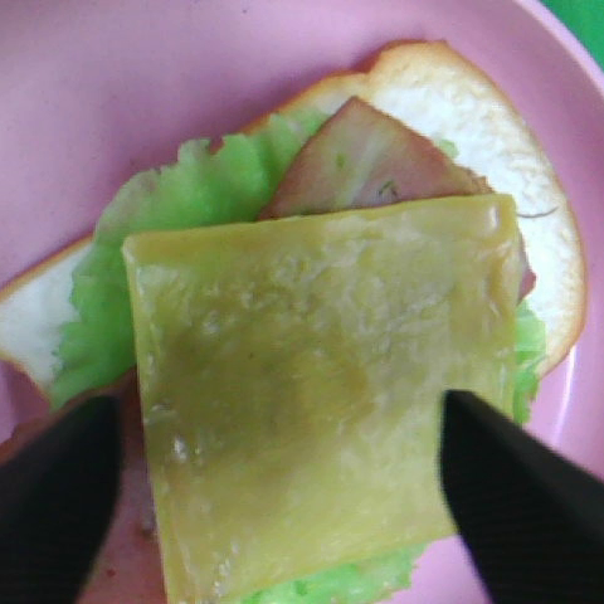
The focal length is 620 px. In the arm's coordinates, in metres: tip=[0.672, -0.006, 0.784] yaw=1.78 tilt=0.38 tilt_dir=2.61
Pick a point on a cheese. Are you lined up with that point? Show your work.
Cheese: at (318, 391)
Going straight down, the gripper lands at: (267, 424)
Gap right in the picture ≈ 0.011 m
Gap up in the picture ≈ 0.006 m
Picture right, in the arm's axes = (cos(yaw), sin(yaw)) = (cos(1.78), sin(1.78)) = (-0.208, 0.978)
Picture up, in the arm's axes = (-sin(yaw), cos(yaw)) = (-0.978, -0.208)
Move = gap right * picture right + gap up * picture up = 0.011 * (-0.208, 0.978) + 0.006 * (-0.978, -0.208) = (-0.008, 0.010) m
Target = tip + move = (0.672, -0.006) + (-0.008, 0.010) = (0.664, 0.004) m
Length of the move = sqrt((-0.008)^2 + 0.010^2) = 0.013 m
Lined up (within 0.02 m)? 0.013 < 0.02, so yes
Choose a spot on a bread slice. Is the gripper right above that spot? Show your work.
Bread slice: at (444, 102)
Going straight down, the gripper lands at: (267, 424)
Gap right in the picture ≈ 0.048 m
Gap up in the picture ≈ 0.071 m
Picture right, in the arm's axes = (cos(yaw), sin(yaw)) = (cos(1.78), sin(1.78)) = (-0.208, 0.978)
Picture up, in the arm's axes = (-sin(yaw), cos(yaw)) = (-0.978, -0.208)
Move = gap right * picture right + gap up * picture up = 0.048 * (-0.208, 0.978) + 0.071 * (-0.978, -0.208) = (-0.079, 0.032) m
Target = tip + move = (0.672, -0.006) + (-0.079, 0.032) = (0.593, 0.026) m
Length of the move = sqrt((-0.079)^2 + 0.032^2) = 0.085 m
Lined up (within 0.02 m)? 0.085 >= 0.02, so no
